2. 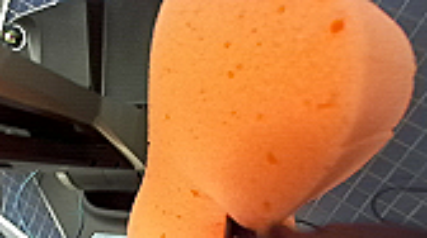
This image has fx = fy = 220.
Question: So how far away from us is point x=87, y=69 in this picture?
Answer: Roughly 43.5cm

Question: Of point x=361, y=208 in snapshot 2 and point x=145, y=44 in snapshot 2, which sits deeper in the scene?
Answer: Point x=361, y=208 in snapshot 2

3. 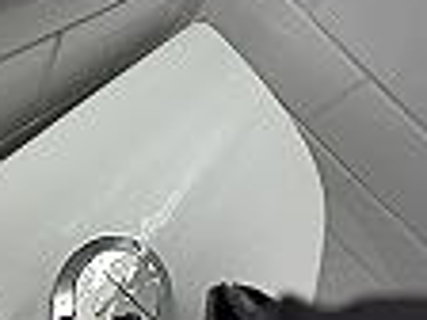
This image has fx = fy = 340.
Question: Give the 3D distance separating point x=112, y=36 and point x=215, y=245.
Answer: Roughly 17.3cm

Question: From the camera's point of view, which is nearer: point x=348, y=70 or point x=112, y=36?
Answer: Point x=112, y=36

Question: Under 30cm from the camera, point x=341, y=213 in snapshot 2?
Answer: No

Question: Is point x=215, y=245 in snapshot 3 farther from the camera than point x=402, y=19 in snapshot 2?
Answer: No

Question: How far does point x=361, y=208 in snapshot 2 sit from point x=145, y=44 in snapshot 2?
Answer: Roughly 69.9cm

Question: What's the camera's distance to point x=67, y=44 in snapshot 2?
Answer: Roughly 45.0cm

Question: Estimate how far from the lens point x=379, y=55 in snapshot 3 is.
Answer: Roughly 29.2cm

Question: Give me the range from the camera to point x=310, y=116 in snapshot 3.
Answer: Roughly 35.4cm

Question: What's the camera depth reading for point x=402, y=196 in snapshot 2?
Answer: Roughly 58.1cm

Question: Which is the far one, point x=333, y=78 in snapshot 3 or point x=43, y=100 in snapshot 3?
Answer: Point x=333, y=78 in snapshot 3

